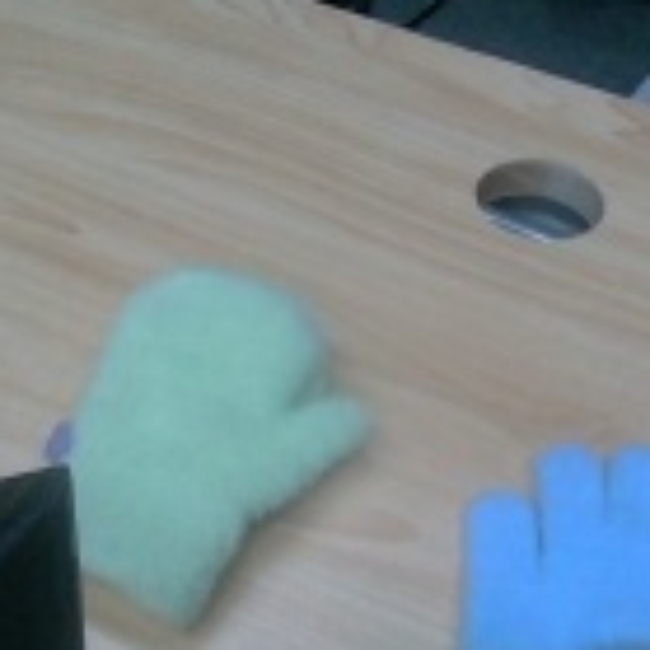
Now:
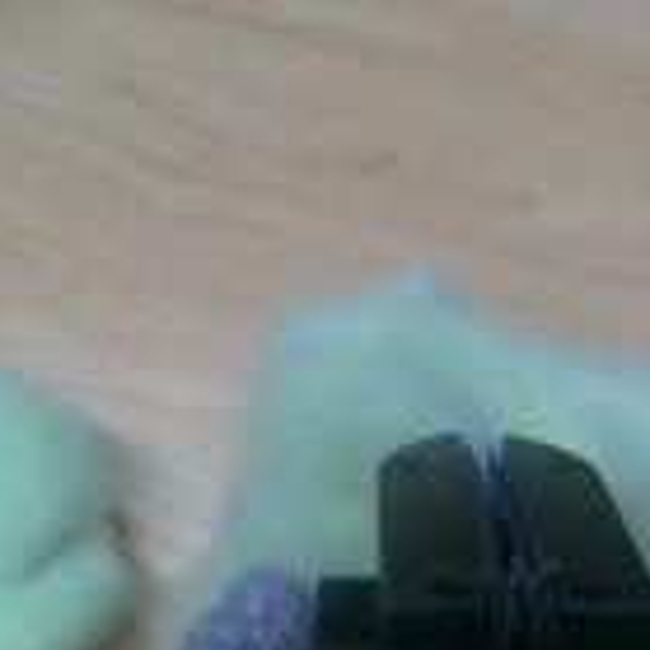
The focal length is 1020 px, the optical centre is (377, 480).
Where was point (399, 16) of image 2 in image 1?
[188, 261]
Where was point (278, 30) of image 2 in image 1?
[74, 265]
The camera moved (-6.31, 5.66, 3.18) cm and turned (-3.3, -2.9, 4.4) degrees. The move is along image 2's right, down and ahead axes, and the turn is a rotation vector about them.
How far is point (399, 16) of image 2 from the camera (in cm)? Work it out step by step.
Same point in image 1: (188, 261)
Lens distortion: small
With the camera's turn undone = (188, 261) rotated by (3.3, 2.9, -4.4) degrees = (220, 214)
Shift in y = 214 - 16 = 198 px
Pixels from centre = 214 - 480 = -266 px
Depth = (focal length × move down - pixels from centre × move ahead) / shift = (1020 × 5.66 - (-266) × 3.18) / 198 = (5773.2 - (-845.88)) / 198 = 6619.08 / 198 = 33.4 cm
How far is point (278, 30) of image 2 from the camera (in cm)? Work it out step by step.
Same point in image 1: (74, 265)
Lens distortion: small
With the camera's turn undone = (74, 265) rotated by (3.3, 2.9, -4.4) degrees = (108, 228)
Shift in y = 228 - 30 = 198 px
Pixels from centre = 228 - 480 = -252 px
Depth = (focal length × move down - pixels from centre × move ahead) / shift = (1020 × 5.66 - (-252) × 3.18) / 198 = (5773.2 - (-801.36)) / 198 = 6574.56 / 198 = 33.2 cm
